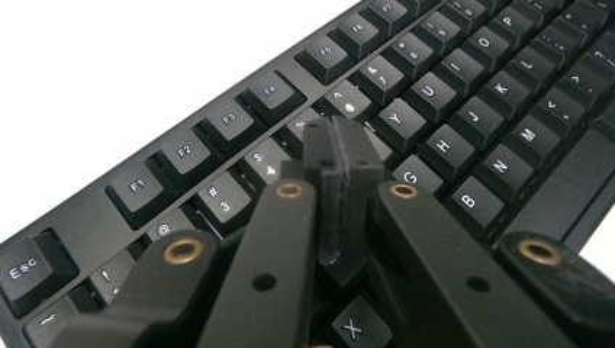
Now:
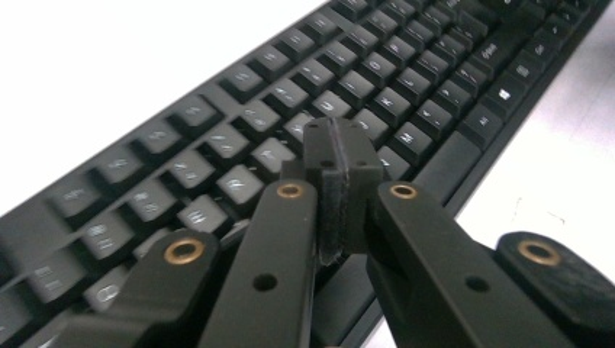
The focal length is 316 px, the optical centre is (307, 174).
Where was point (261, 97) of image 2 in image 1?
[350, 77]
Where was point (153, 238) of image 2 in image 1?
hidden
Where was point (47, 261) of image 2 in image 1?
[108, 264]
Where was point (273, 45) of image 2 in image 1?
[360, 13]
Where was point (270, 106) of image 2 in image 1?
[358, 88]
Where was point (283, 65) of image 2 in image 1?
[372, 39]
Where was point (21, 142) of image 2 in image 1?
[74, 118]
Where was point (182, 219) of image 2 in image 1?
hidden
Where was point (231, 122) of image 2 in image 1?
[313, 106]
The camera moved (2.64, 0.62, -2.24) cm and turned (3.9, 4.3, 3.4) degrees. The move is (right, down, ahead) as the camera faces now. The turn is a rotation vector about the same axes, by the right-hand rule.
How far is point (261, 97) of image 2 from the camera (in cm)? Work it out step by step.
In image 1: (350, 77)
Lens distortion: small
Corrected for the turn = (350, 77) rotated by (-3.9, -4.3, -3.4) degrees = (320, 99)
Parallax in x = 320 − 261 = 59 px
Pixels from centre = 320 − 307 = 13 px
Depth = (focal length × move right − pixels from centre × move ahead) / parallax = (316 × 2.64 − 13 × (-2.24)) / 59 = (834.24 − (-29.12)) / 59 = 863.36 / 59 = 14.6 cm
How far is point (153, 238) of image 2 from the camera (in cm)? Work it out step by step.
In image 1: hidden, so can't triangulate
Depth by eye ≈ 11.4 cm
